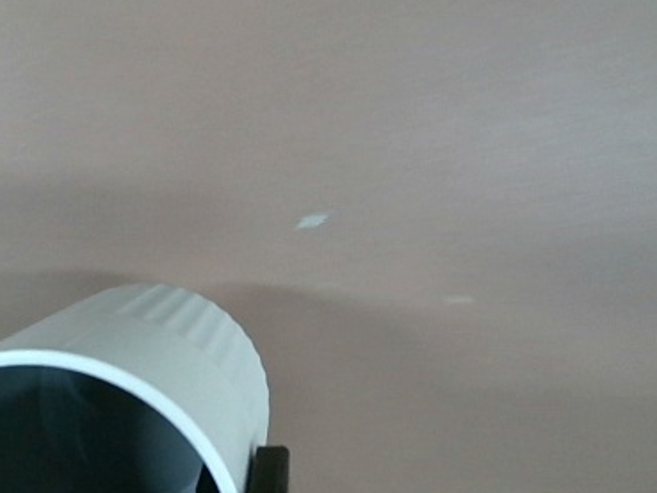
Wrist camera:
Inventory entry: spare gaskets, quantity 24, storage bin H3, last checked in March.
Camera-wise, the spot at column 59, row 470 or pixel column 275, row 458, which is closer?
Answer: Pixel column 275, row 458
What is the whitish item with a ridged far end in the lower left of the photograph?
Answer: It is a hollow, open-ended cylindrical object, although its exact identity is not clear.
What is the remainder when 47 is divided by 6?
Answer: Five
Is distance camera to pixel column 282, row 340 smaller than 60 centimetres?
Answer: Yes
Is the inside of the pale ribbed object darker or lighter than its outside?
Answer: Its inside is much darker than its outside.
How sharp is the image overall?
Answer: The image is rather soft, with little fine detail visible.
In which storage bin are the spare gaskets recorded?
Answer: The spare gaskets are recorded in storage bin H3.
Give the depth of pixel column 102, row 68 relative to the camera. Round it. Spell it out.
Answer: Twenty-five centimetres
